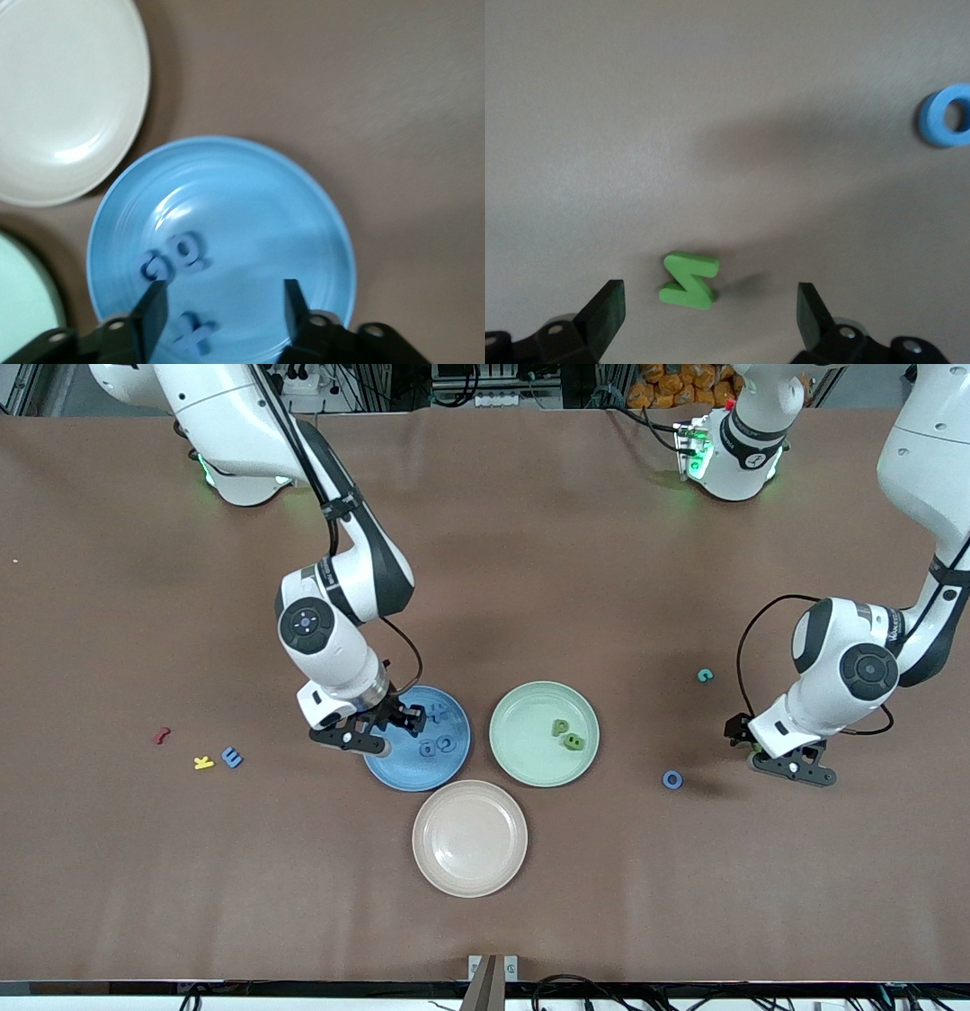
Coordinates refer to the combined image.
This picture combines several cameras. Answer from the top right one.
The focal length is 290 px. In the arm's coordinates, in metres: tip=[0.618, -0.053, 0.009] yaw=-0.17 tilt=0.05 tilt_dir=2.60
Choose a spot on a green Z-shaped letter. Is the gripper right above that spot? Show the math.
Green Z-shaped letter: pixel (687, 280)
Where the gripper would land: (713, 286)
Error right in the picture ≈ -0.015 m
Error up in the picture ≈ 0.006 m
Picture right, in the arm's axes = (cos(yaw), sin(yaw)) = (cos(-0.17), sin(-0.17)) = (0.986, -0.169)
Picture up, in the arm's axes = (-sin(yaw), cos(yaw)) = (0.169, 0.986)
Move = error right · picture right + error up · picture up = -0.015 · (0.986, -0.169) + 0.006 · (0.169, 0.986) = (-0.014, 0.008) m
Goal = tip + move = (0.618, -0.053) + (-0.014, 0.008) = (0.604, -0.045) m
Distance to move = √((-0.014)² + 0.008²) = 0.016 m
Lined up (within 0.02 m)? 0.016 < 0.02, so yes
